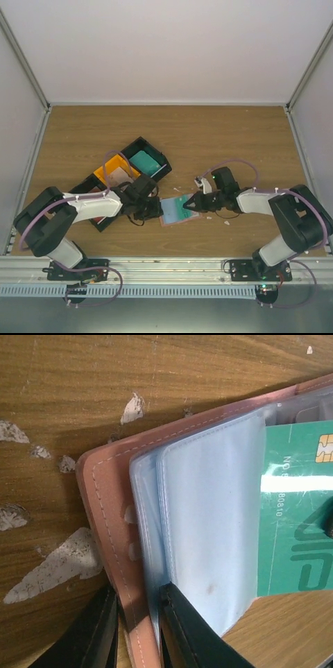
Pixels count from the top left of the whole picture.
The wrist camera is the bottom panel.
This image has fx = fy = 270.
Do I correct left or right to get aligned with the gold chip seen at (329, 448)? Right
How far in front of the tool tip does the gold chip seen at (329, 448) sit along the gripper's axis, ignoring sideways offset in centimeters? 3.0 cm
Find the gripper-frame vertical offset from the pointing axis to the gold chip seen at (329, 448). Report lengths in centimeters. Up 4.7 cm
